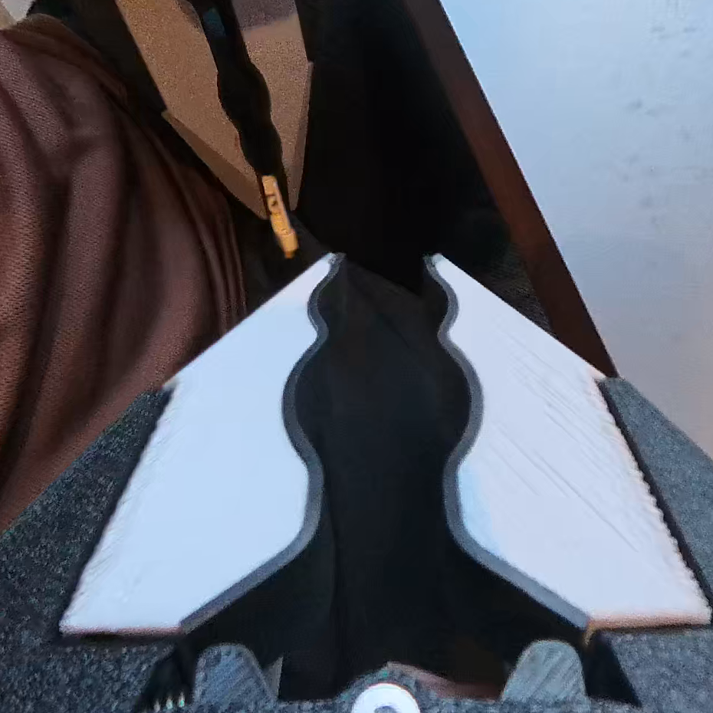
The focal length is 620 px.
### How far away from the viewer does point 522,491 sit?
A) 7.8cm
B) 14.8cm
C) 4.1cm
A

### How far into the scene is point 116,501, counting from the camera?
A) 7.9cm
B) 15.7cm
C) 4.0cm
A

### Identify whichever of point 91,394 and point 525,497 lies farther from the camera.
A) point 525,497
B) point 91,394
B

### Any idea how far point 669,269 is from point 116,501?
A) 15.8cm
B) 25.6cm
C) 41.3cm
A

